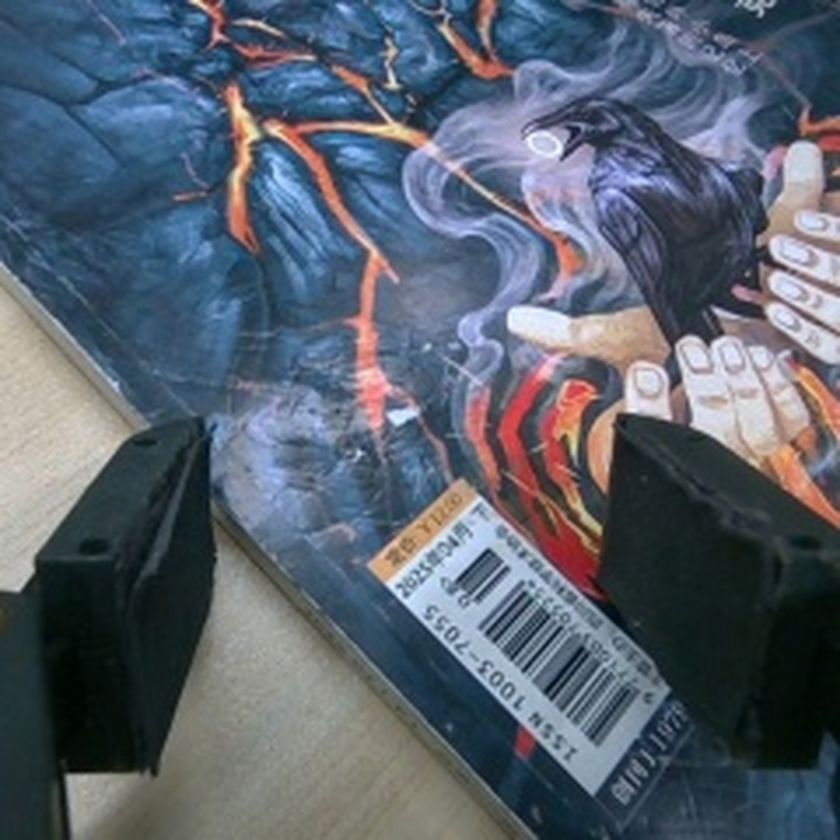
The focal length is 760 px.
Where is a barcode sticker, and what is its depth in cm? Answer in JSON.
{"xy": [568, 673], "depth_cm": 8.9}
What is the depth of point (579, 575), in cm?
9.5
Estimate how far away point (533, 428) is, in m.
0.103
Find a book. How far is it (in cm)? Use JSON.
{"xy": [393, 232], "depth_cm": 12.1}
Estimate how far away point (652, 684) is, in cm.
8.9
